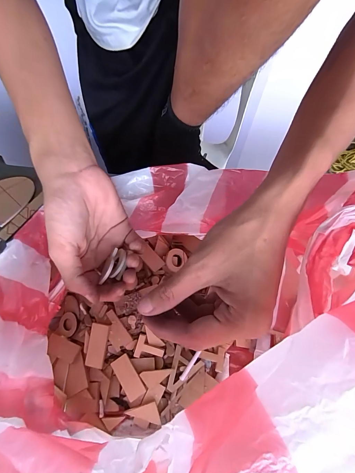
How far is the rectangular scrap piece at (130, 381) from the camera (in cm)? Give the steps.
Opposite edges: (119, 357), (140, 398)
Actual span ~ 4.6 cm
Span in pixels = sqrt((140 - 119)**2 + (398 - 357)**2) = 46 px
Focal length ~ 260 px
Distance from the camera = focal length * actual span / span in pixels = 260 * 4.6 / 46 = 26.0 cm
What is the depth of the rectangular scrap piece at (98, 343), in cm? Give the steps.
Opposite edges: (101, 323), (92, 367)
Actual span ~ 4.6 cm
Span in pixels = sqrt((101 - 92)**2 + (367 - 323)**2) = 45 px
Distance from the camera = focal length * actual span / span in pixels = 260 * 4.6 / 45 = 26.6 cm
